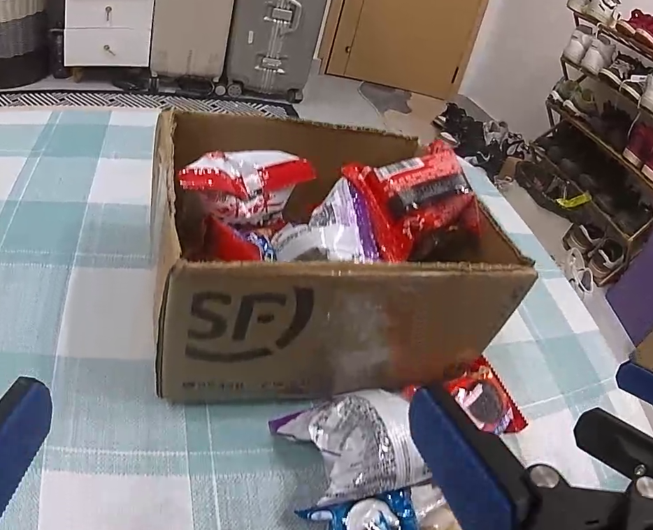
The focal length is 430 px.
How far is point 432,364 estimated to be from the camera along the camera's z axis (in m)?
0.30

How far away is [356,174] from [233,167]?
8.8 cm

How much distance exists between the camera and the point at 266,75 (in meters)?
1.96

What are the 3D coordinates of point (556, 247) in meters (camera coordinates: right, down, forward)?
(0.883, -0.060, 1.459)

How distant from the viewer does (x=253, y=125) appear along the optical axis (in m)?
0.33

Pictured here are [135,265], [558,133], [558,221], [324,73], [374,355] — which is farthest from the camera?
[324,73]

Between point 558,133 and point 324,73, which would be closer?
point 558,133

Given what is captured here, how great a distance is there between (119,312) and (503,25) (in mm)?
3115

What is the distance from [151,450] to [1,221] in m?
0.27

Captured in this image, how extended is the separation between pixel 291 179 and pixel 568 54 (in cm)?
209.0

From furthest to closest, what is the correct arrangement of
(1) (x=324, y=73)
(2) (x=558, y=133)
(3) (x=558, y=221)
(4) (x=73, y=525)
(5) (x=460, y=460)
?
(1) (x=324, y=73), (2) (x=558, y=133), (3) (x=558, y=221), (4) (x=73, y=525), (5) (x=460, y=460)

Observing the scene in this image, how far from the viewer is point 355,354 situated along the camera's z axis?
0.858 feet

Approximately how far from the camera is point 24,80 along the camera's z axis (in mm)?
1603

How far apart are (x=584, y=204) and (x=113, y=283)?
156.4cm

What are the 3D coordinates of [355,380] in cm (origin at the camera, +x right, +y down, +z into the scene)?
(2.2, 7.9, 28.8)

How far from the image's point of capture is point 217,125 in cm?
32.2

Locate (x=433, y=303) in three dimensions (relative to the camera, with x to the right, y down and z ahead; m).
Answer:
(0.063, 0.022, 0.247)

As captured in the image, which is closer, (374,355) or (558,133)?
(374,355)

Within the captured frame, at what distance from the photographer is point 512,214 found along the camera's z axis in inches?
25.38

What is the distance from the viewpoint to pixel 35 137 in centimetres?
43.4

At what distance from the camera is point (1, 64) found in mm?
1471

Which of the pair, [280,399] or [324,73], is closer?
[280,399]

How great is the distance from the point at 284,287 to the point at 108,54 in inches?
80.21
